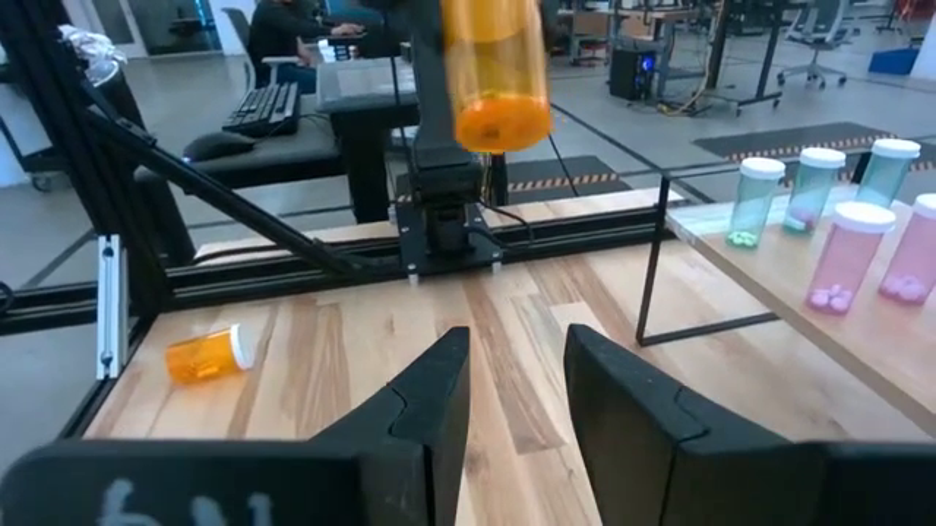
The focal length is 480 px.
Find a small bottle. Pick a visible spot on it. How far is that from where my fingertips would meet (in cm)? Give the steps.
Where the fingertips would meet: pixel (519, 345), depth ≈ 10.9 cm
Small bottle: pixel (863, 221), depth ≈ 26.2 cm
Ahead = object depth − fingertip depth = 26.2 − 10.9 = 15.3 cm
Right of the fingertips ≈ 20.8 cm
Down from the fingertips ≈ -4.3 cm
Straight-line distance = √(ahead² + right² + down²) = √(15.3² + 20.8² + (-4.3)²) = 26.2 cm
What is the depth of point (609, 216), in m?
0.69
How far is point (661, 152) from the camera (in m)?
3.29
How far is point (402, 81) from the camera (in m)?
1.00
